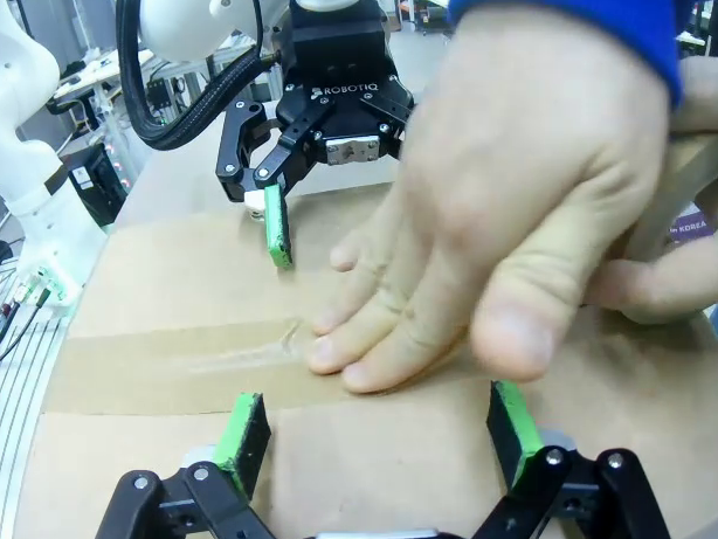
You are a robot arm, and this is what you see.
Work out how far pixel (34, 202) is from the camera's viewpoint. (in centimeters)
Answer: about 46.0 centimeters
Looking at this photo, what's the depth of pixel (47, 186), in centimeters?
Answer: about 47.1 centimeters
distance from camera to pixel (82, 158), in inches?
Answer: about 63.0 inches
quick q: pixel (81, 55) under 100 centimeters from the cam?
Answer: no
